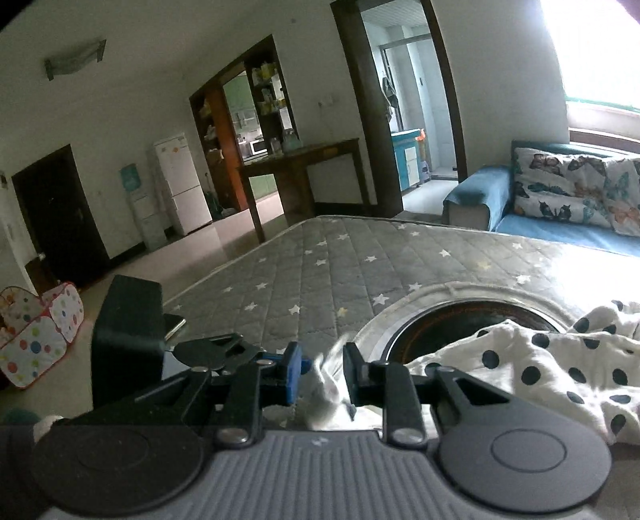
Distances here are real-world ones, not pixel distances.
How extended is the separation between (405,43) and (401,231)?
3.831 m

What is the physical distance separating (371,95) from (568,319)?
234.6cm

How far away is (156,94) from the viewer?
323.9 centimetres

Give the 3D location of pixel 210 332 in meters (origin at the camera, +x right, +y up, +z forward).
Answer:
(-0.171, -0.086, 0.435)

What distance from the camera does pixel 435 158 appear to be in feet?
12.246

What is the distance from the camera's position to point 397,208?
2.560 meters

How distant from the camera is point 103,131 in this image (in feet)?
9.447

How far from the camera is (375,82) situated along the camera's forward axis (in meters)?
2.054

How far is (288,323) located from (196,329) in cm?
16.3

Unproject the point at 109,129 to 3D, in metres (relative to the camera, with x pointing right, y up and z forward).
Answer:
(-2.888, 2.011, 2.932)

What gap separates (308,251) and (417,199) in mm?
2601

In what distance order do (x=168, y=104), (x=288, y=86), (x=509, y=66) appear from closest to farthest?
(x=509, y=66) < (x=288, y=86) < (x=168, y=104)

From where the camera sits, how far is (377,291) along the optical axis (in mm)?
436

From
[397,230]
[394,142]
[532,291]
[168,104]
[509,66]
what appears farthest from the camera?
[168,104]

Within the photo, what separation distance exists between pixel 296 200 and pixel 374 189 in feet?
3.037

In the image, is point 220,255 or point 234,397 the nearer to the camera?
point 234,397

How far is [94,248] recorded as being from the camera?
10.641ft

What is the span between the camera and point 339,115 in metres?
2.257

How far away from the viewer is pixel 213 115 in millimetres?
3463

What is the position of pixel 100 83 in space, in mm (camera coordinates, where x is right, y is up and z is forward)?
(-2963, 2600, 2516)

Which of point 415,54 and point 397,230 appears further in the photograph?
point 415,54

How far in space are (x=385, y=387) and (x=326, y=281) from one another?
1.367ft

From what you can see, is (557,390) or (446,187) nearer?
(557,390)
